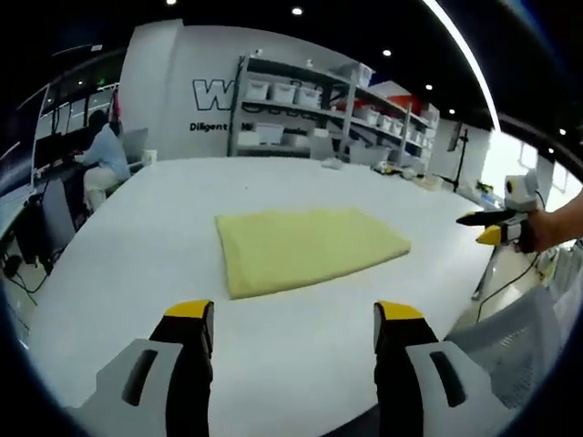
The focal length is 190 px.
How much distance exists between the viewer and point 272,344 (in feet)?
0.555

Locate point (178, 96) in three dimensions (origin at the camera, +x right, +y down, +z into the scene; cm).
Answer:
(-154.3, -160.6, 181.9)

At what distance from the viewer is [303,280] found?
262mm

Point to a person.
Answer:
[100,159]

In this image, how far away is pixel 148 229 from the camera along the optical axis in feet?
1.008

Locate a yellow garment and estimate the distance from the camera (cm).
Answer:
(308, 248), 33.7 cm

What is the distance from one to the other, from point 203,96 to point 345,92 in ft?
7.312

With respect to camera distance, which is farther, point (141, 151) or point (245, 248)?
point (141, 151)

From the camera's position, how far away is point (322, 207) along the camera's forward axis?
52.1 centimetres

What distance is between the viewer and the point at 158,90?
60.37 inches

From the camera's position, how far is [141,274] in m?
0.208

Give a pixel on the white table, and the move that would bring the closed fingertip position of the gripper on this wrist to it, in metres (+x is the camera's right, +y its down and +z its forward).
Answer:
(163,228), offset (-0.261, -0.031, 0.198)

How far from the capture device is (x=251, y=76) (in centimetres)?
211.3

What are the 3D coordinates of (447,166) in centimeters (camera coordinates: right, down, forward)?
(443.0, -151.3, 419.2)

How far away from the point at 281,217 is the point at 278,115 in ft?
8.661

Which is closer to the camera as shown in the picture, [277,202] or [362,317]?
[362,317]

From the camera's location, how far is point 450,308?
0.218 m

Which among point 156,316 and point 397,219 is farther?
point 397,219

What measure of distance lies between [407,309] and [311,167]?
1.020 m

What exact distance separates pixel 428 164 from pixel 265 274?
547.5cm
